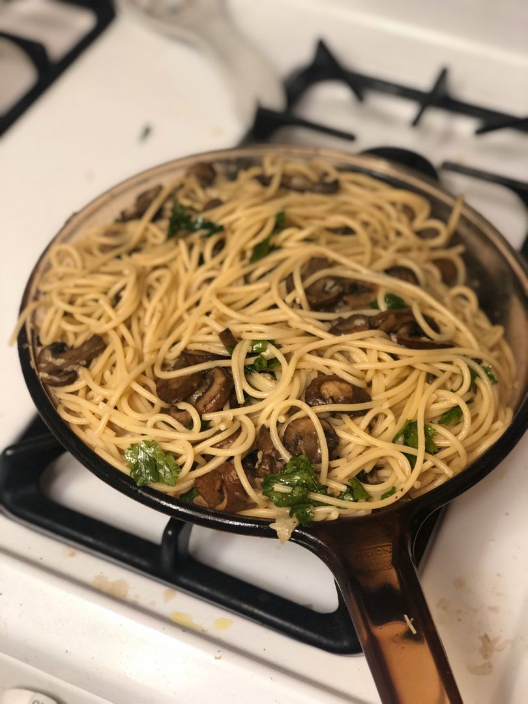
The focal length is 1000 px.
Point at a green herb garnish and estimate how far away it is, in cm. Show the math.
Pixel: (298, 487)
Edge pixels: (287, 463), (308, 525)
Apparent size = sqrt((308 - 287)^2 + (525 - 463)^2) = 65 px
Physical size ≈ 2.8 cm
Distance from the camera = focal length * physical size / apparent size = 1000 * 2.8 / 65 = 43.1 cm
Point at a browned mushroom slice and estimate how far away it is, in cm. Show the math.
Pixel: (67, 360)
Edge pixels: (40, 374), (103, 342)
Apparent size = sqrt((103 - 40)^2 + (374 - 342)^2) = 71 px
Physical size ≈ 3.5 cm
Distance from the camera = focal length * physical size / apparent size = 1000 * 3.5 / 71 = 49.3 cm
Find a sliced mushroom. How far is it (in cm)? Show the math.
Pixel: (302, 184)
Edge pixels: (255, 176), (339, 187)
Apparent size = sqrt((339 - 255)^2 + (187 - 176)^2) = 85 px
Physical size ≈ 4.8 cm
Distance from the camera = focal length * physical size / apparent size = 1000 * 4.8 / 85 = 56.5 cm
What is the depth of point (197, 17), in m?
0.650
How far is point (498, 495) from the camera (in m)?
0.469
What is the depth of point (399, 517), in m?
0.413
